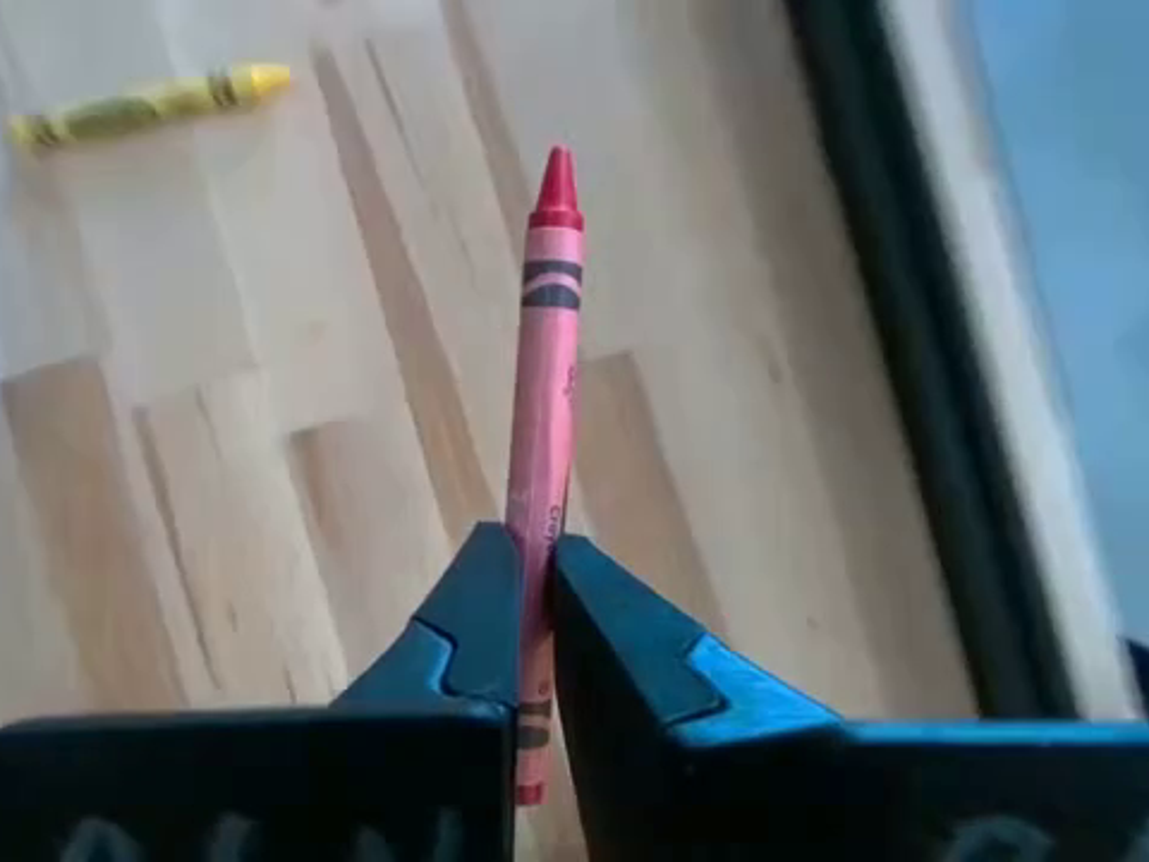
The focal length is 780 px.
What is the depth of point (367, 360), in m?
0.249
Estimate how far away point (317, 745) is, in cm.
3.6
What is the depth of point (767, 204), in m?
0.234
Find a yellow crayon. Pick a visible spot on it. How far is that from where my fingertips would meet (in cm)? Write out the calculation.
Where the fingertips would meet: pixel (549, 563), depth: about 10.9 cm
Yellow crayon: pixel (230, 92), depth: about 24.3 cm
Forward = object depth - fingertip depth = 24.3 - 10.9 = 13.4 cm
Right of the fingertips: about -8.7 cm
Down from the fingertips: about -12.5 cm
Total distance = sqrt(forward^2 + right^2 + down^2) = sqrt(13.4^2 + (-8.7)^2 + (-12.5)^2) = 20.3 cm
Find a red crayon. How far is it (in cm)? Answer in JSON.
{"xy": [554, 228], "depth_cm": 10.4}
